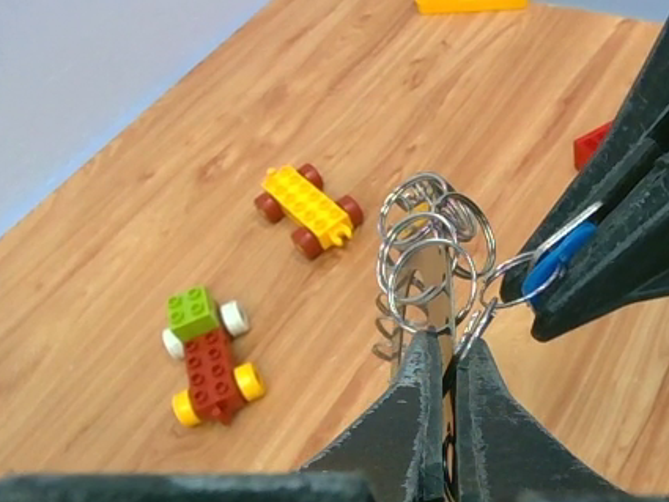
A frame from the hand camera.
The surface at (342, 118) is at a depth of 71 cm.
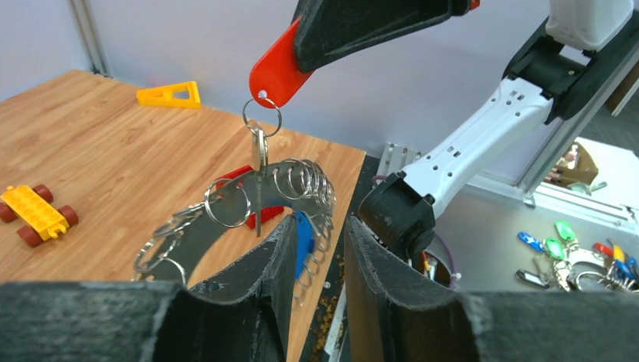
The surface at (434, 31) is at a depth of 57 cm.
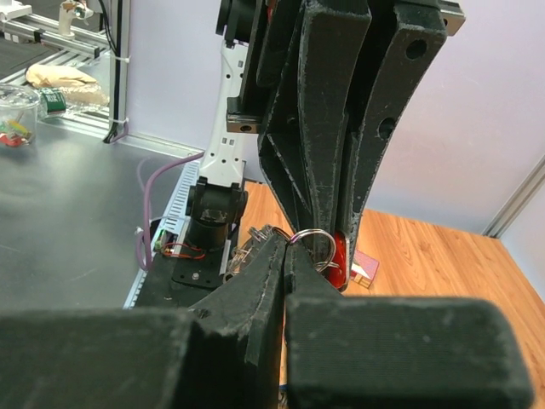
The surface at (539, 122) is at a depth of 81 cm.
